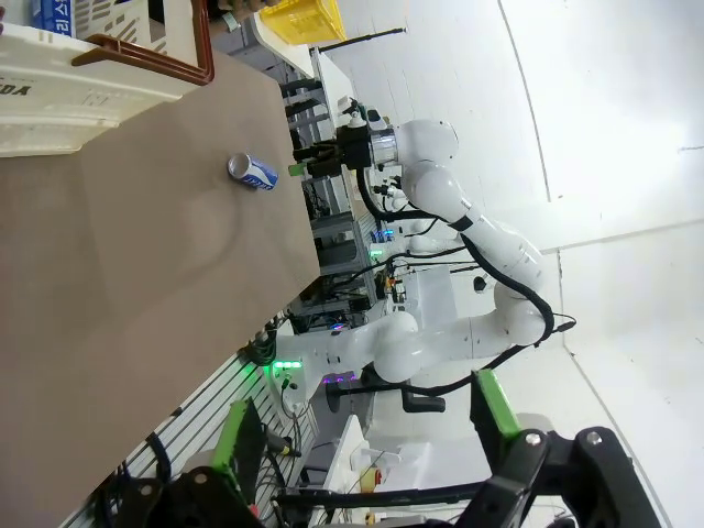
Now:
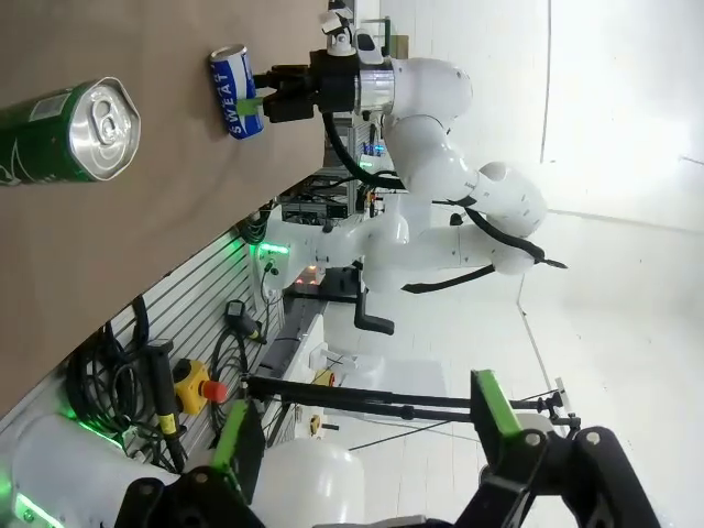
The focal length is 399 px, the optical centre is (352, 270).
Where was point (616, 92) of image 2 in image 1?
[600, 108]
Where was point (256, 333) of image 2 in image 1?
[287, 449]
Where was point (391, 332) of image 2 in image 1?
[442, 409]
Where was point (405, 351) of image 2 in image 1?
[459, 427]
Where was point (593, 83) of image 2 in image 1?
[576, 106]
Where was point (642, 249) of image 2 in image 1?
[670, 252]
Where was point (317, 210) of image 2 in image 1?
[342, 307]
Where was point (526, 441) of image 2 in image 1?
on the gripper
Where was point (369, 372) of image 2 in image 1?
[414, 462]
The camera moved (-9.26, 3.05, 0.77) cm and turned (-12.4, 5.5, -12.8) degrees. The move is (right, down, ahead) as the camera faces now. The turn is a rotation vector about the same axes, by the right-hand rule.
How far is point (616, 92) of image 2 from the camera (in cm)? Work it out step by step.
Same point in image 1: (600, 108)
Lens distortion: too large to triangulate
Estimated depth ≈ 344.6 cm
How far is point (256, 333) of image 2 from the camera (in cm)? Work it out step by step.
Same point in image 1: (287, 449)
Lens distortion: too large to triangulate
Estimated depth ≈ 103.0 cm
